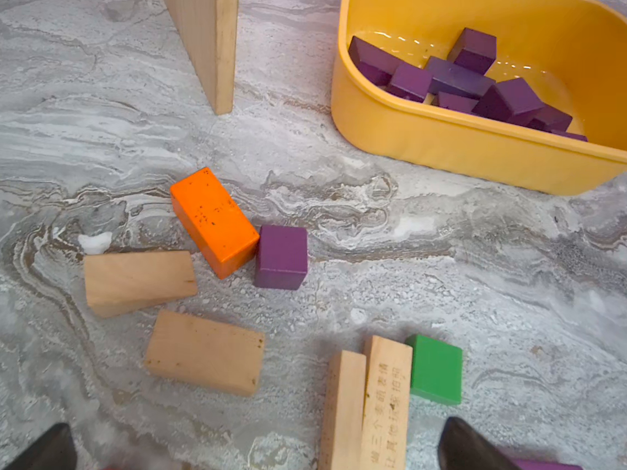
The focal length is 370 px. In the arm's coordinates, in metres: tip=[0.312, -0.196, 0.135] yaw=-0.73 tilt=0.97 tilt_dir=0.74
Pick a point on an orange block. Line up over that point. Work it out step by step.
Orange block: at (224, 233)
Going straight down, the gripper lands at: (229, 437)
Error right in the image ≈ -0.008 m
Error up in the image ≈ 0.102 m
Image right, in the arm's axes = (cos(yaw), sin(yaw)) = (cos(-0.73), sin(-0.73)) = (0.745, -0.667)
Image up, in the arm's axes = (-sin(yaw), cos(yaw)) = (0.667, 0.745)
Move = error right × image right + error up × image up = -0.008 × (0.745, -0.667) + 0.102 × (0.667, 0.745) = (0.062, 0.081) m
Goal = tip + move = (0.312, -0.196) + (0.062, 0.081) = (0.374, -0.115) m
Distance to move = √(0.062² + 0.081²) = 0.102 m
Lined up to begin with (within 0.02 m)? 0.102 ≥ 0.02, so no
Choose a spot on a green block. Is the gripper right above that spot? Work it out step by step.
Green block: at (437, 357)
Going straight down, the gripper lands at: (229, 437)
Error right in the image ≈ 0.120 m
Error up in the image ≈ 0.038 m
Image right, in the arm's axes = (cos(yaw), sin(yaw)) = (cos(-0.73), sin(-0.73)) = (0.745, -0.667)
Image up, in the arm's axes = (-sin(yaw), cos(yaw)) = (0.667, 0.745)
Move = error right × image right + error up × image up = 0.120 × (0.745, -0.667) + 0.038 × (0.667, 0.745) = (0.115, -0.052) m
Goal = tip + move = (0.312, -0.196) + (0.115, -0.052) = (0.427, -0.248) m
Distance to move = √(0.115² + (-0.052)²) = 0.126 m
Lined up (within 0.02 m)? 0.126 ≥ 0.02, so no
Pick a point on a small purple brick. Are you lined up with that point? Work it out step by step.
Small purple brick: at (511, 102)
Going straight down, the gripper lands at: (229, 437)
Error right in the image ≈ 0.198 m
Error up in the image ≈ 0.203 m
Image right, in the arm's axes = (cos(yaw), sin(yaw)) = (cos(-0.73), sin(-0.73)) = (0.745, -0.667)
Image up, in the arm's axes = (-sin(yaw), cos(yaw)) = (0.667, 0.745)
Move = error right × image right + error up × image up = 0.198 × (0.745, -0.667) + 0.203 × (0.667, 0.745) = (0.283, 0.019) m
Goal = tip + move = (0.312, -0.196) + (0.283, 0.019) = (0.595, -0.177) m
Distance to move = √(0.283² + 0.019²) = 0.284 m
Lined up (within 0.02 m)? 0.284 ≥ 0.02, so no
